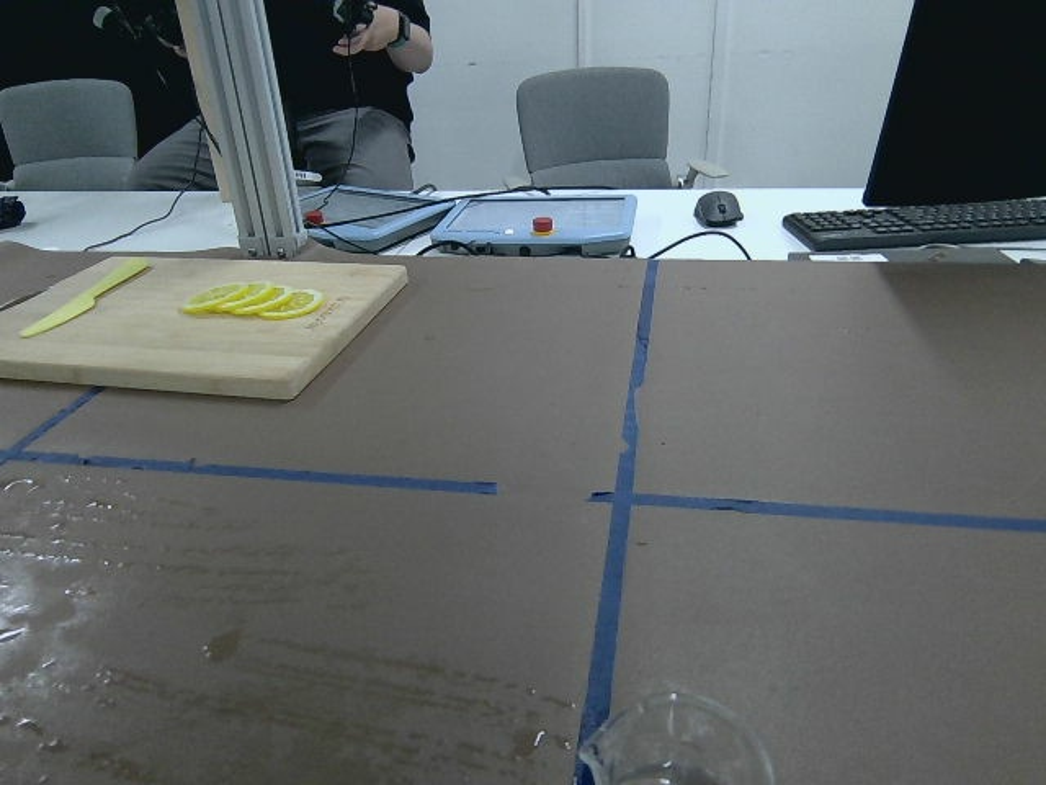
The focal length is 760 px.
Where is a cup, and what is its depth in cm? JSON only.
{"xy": [677, 736], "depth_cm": 28.6}
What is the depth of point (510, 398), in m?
0.52
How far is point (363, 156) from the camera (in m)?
1.61
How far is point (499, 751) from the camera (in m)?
0.28
